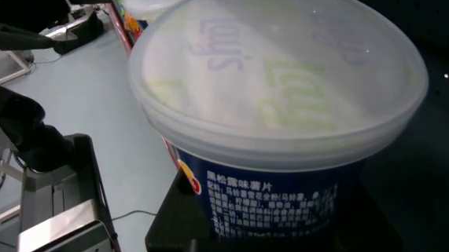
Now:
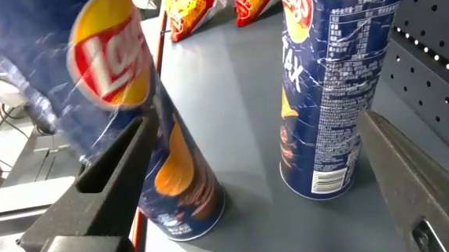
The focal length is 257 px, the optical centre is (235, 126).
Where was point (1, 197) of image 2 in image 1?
[26, 240]
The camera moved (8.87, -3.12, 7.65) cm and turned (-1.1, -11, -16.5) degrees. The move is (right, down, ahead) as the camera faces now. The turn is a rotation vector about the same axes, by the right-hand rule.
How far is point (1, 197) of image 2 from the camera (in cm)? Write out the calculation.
In image 1: (26, 240)
Lens distortion: small
Corrected for the turn = (26, 240) rotated by (1.1, 11, 16.5) degrees = (79, 171)
Disparity in x = 79 - 1 = 78 px
Pixels from centre = 79 - 235 = -156 px
Depth = (focal length * move right - pixels from centre * move ahead) / disparity = (257 * 8.87 - (-156) * 7.65) / 78 = (2279.59 - (-1193.4)) / 78 = 3472.99 / 78 = 44.5 cm
